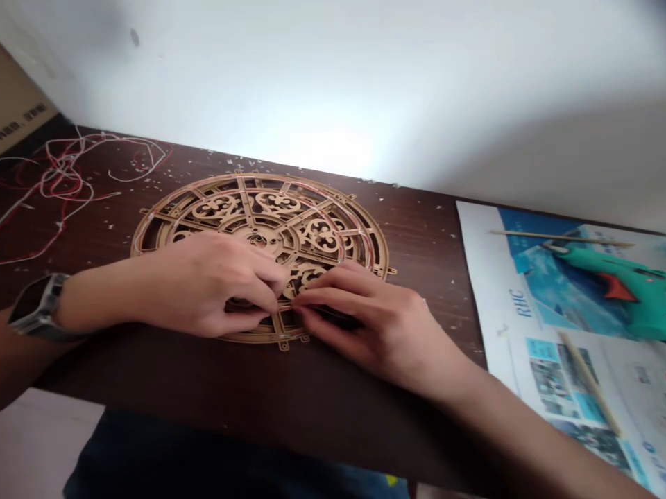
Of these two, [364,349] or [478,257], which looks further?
[478,257]

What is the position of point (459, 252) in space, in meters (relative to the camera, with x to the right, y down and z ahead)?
(0.142, 0.005, 0.346)

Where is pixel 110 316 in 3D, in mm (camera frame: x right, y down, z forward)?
(-135, 57, 102)

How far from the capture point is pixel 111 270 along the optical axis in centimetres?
11.1

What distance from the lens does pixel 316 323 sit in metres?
0.189

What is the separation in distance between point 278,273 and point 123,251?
17.9cm

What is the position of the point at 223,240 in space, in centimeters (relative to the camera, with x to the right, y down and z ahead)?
(-7.0, -0.9, 13.5)

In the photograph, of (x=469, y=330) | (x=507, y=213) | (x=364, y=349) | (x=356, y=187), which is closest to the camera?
(x=364, y=349)

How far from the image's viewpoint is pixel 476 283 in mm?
327

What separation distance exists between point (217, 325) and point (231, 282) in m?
0.053

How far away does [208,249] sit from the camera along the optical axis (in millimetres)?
126

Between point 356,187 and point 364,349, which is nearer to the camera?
point 364,349

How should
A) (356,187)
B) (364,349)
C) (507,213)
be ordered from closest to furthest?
(364,349), (356,187), (507,213)

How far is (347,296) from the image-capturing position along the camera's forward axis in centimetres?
17.7

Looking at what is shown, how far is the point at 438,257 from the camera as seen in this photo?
12.98 inches

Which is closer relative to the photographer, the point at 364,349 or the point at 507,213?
the point at 364,349

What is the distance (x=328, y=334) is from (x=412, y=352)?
5.3 centimetres

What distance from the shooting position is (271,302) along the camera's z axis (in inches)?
6.37

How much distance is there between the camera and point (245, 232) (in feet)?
0.772

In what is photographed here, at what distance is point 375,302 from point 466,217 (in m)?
0.271

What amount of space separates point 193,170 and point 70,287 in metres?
0.246

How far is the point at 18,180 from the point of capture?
0.160 metres

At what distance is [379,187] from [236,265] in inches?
11.57
